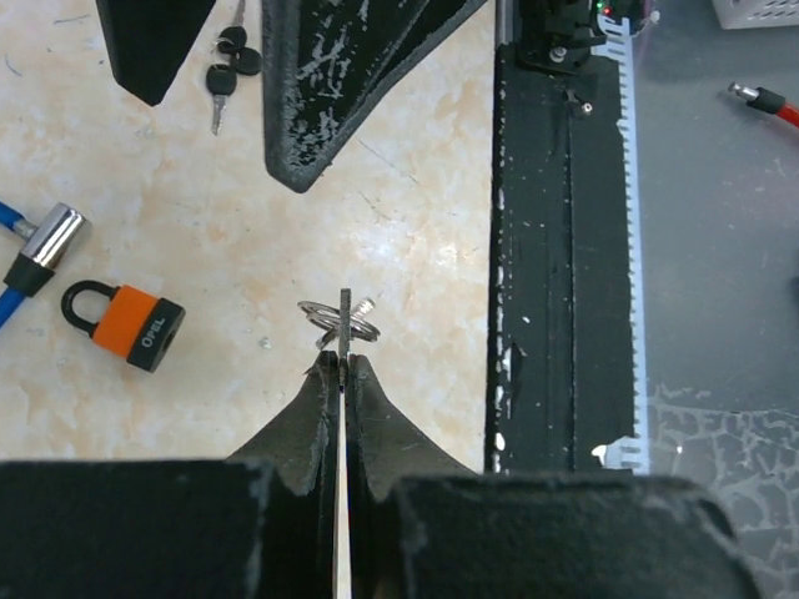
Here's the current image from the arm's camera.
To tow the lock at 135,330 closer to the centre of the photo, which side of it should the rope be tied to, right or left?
right

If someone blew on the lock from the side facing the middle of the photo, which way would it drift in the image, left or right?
left

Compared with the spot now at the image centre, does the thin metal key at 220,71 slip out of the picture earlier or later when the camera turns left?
later

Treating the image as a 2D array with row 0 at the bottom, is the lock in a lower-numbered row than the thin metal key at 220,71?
yes

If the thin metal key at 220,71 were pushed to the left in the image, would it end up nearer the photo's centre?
no

